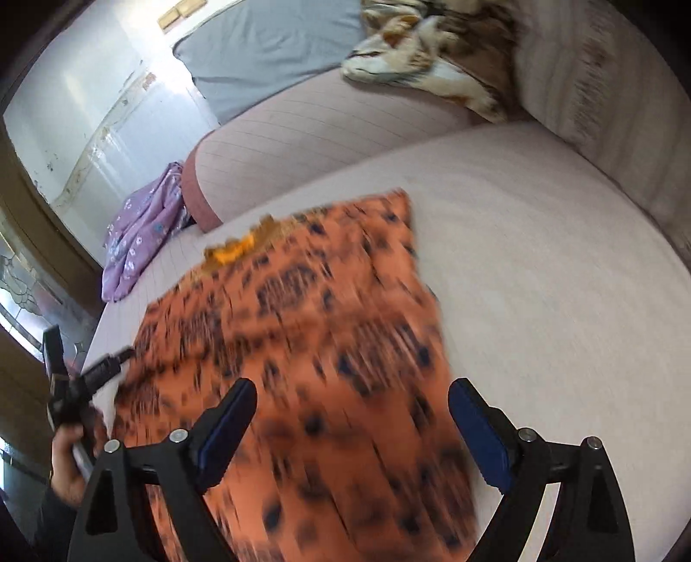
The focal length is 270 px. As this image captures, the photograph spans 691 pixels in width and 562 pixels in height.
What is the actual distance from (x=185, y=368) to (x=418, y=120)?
57.6cm

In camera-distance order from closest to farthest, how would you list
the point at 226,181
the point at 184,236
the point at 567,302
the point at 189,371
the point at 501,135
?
the point at 567,302 < the point at 189,371 < the point at 501,135 < the point at 226,181 < the point at 184,236

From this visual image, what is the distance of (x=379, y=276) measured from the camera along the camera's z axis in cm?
23.8

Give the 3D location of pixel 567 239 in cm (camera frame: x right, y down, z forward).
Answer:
(22.2, -6.5, 19.8)

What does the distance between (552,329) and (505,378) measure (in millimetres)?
58

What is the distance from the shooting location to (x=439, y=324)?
0.21 metres

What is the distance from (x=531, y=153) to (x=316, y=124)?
408 mm

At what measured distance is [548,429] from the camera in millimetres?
124

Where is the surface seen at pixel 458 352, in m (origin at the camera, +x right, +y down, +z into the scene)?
(0.082, 0.037, 0.186)

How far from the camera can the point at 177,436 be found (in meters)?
0.06

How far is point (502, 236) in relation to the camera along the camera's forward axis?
0.770 ft

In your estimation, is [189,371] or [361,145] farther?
[361,145]

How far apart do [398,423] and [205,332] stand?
0.24 m

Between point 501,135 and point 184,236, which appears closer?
point 501,135

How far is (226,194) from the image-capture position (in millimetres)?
534

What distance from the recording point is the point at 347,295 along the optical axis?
0.24 metres

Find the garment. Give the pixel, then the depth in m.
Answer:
(311,328), 0.230 m

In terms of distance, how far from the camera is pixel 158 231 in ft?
1.85
